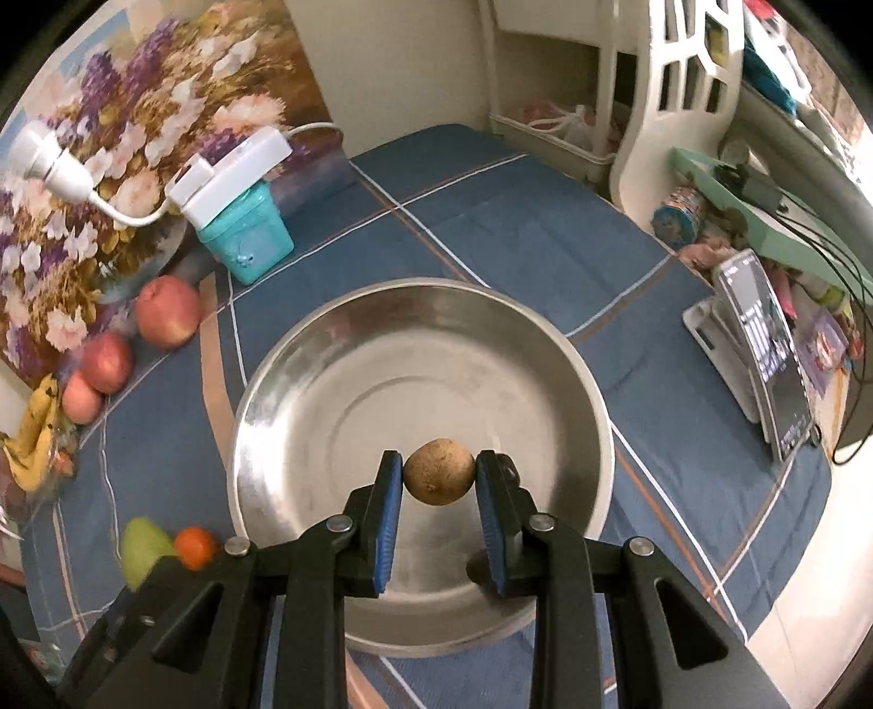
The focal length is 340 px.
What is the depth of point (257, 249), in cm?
28.3
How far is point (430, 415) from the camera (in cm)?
21.9
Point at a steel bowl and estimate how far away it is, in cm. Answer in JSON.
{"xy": [398, 365], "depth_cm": 23.6}
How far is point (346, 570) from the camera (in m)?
0.066
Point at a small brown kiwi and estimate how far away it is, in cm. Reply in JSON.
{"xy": [441, 471], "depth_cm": 11.4}
